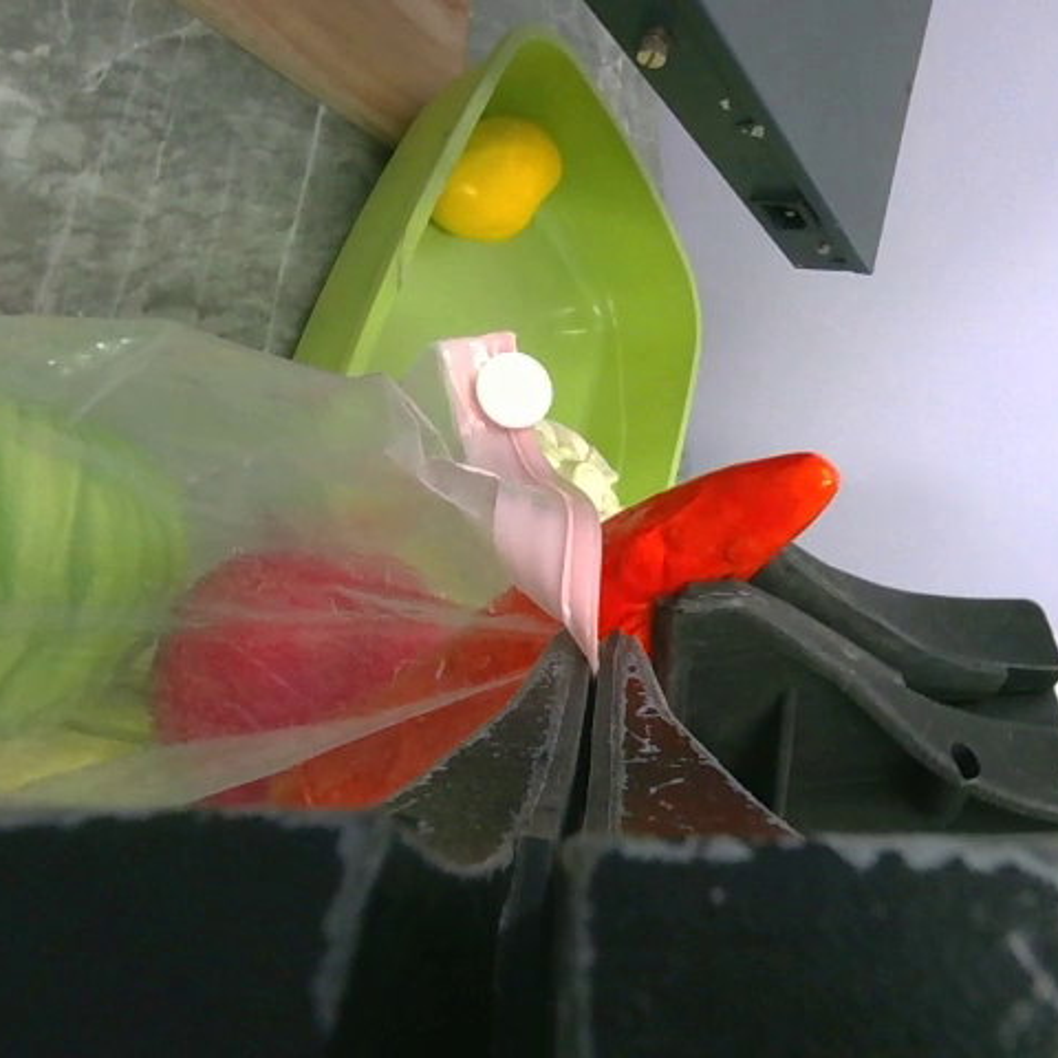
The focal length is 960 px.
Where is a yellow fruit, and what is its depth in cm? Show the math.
Location: (505, 175)
Opposite edges: (471, 240), (532, 125)
Span in pixels = √((532 − 471)² + (240 − 125)²) = 130 px
Physical span ≈ 7.9 cm
Distance = focal length × physical span ÷ span in pixels = 960 × 7.9 ÷ 130 = 58.3 cm
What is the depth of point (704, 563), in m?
0.15
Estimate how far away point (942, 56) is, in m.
0.75
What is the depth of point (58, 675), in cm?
29.7
